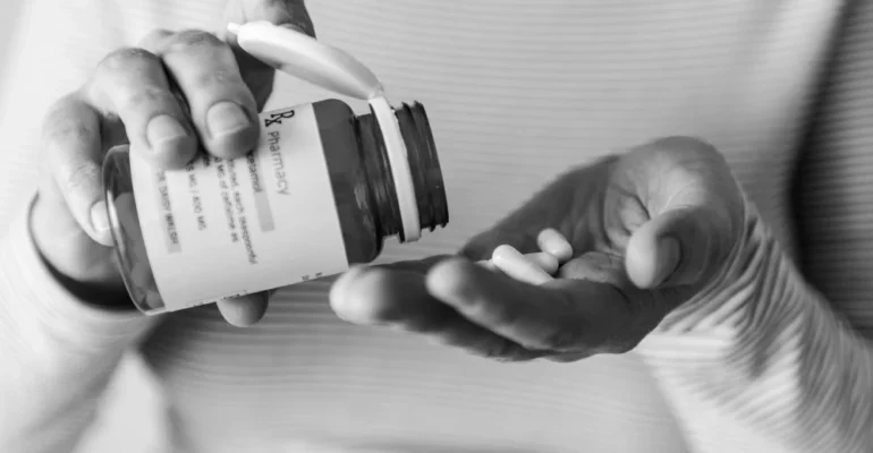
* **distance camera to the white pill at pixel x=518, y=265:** 11.6 in
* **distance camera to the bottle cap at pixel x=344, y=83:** 11.8 in
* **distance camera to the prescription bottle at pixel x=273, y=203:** 10.4 in
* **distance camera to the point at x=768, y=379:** 15.1 in
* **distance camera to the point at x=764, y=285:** 14.1 in
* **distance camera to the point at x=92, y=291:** 13.2 in
